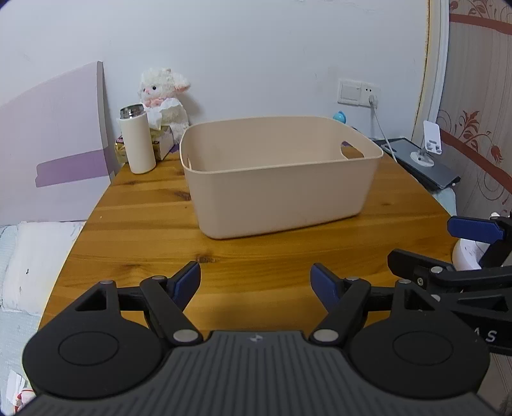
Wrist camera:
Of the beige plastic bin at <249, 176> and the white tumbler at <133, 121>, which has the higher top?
white tumbler
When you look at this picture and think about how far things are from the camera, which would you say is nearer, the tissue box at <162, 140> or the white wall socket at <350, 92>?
tissue box
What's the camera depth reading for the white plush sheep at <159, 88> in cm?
55.5
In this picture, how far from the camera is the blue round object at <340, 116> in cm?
69.9
